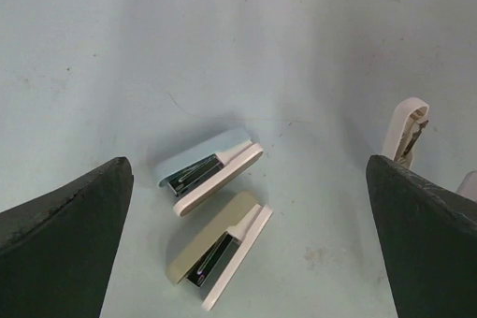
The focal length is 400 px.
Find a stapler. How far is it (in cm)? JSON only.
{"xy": [195, 171], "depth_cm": 37.8}
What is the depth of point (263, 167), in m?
0.417
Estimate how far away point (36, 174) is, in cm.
37.5
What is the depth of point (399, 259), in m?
0.115
